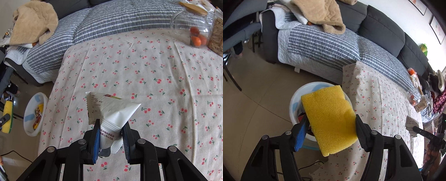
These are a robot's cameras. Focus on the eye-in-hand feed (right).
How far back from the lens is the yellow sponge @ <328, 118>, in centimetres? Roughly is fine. 10cm
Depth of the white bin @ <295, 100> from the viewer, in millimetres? 232mm
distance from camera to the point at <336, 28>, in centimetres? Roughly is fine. 40cm
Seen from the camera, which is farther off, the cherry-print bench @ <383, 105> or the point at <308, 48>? the point at <308, 48>
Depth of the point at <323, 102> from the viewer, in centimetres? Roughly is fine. 11cm
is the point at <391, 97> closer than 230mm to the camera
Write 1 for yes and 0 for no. 0
